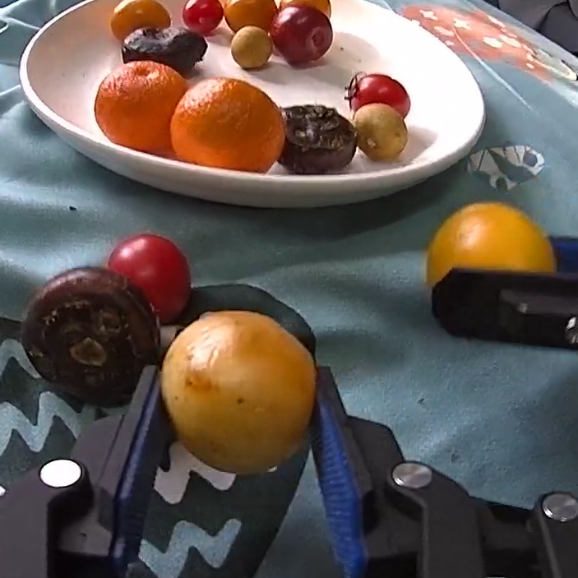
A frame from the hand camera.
Which of the dark wrinkled fruit at (91, 335) or the yellow fruit at (239, 391) does not have the other one to its left, from the camera's view?
[A] the yellow fruit [B] the dark wrinkled fruit
-> B
Should I advise someone starting from the red cherry tomato at (150, 265) to search to the left in the image for the yellow fruit at (239, 391)?
[A] yes [B] no
-> B
Which direction of camera yaw, right or left, would take the dark wrinkled fruit at (91, 335) farther from the middle of the image?
[A] left [B] right
-> B
Scanning upward from the bottom edge of the image, which of the yellow fruit at (239, 391) or the red cherry tomato at (150, 265) do you hit first?
[A] the yellow fruit [B] the red cherry tomato
-> A
If a robot cleared objects in order of distance from the camera, nearest first, would the red cherry tomato at (150, 265) be cleared before the yellow fruit at (239, 391)?
[A] yes [B] no
-> B
